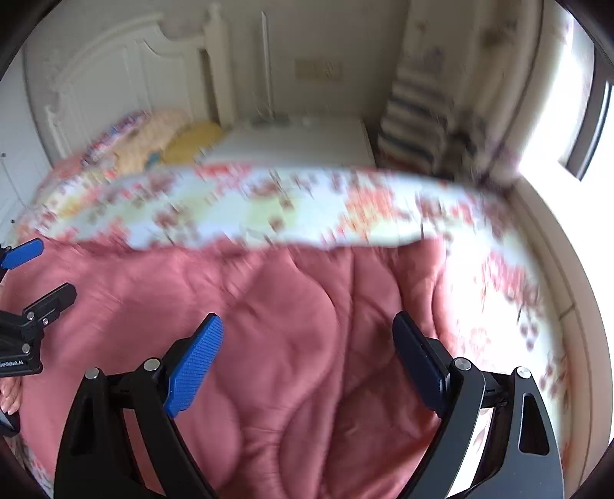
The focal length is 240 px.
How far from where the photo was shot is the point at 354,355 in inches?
4.46

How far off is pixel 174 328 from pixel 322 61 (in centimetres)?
93.4

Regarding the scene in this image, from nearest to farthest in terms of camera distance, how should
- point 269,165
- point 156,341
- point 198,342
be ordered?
1. point 198,342
2. point 156,341
3. point 269,165

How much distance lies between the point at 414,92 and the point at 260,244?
59.5 cm

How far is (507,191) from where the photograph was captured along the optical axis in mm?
274

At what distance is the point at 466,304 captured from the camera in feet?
0.602

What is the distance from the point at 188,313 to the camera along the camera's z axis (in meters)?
0.125

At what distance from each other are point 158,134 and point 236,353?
3.062ft

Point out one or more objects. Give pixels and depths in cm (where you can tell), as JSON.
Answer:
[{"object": "white headboard", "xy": [114, 84]}, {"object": "floral bedsheet", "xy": [291, 214], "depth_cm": 25.6}, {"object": "white nightstand", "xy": [299, 141], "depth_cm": 66.9}, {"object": "thin upright pole", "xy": [266, 65], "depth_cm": 64.9}, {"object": "wall socket plate", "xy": [316, 71], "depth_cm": 69.1}, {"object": "bright window", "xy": [567, 107]}]

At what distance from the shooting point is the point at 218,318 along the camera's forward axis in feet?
0.363

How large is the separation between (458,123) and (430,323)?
0.490 metres

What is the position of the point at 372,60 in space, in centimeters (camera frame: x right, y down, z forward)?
(23.3, -71.0, 62.5)

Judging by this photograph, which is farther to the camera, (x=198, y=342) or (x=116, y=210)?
(x=116, y=210)

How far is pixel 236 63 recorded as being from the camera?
666 millimetres

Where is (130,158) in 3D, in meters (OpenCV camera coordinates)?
(-0.608, -0.329, 0.593)

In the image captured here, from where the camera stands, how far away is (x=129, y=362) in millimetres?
98

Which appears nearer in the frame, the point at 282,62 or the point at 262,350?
the point at 262,350

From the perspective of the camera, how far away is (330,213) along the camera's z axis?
0.845ft
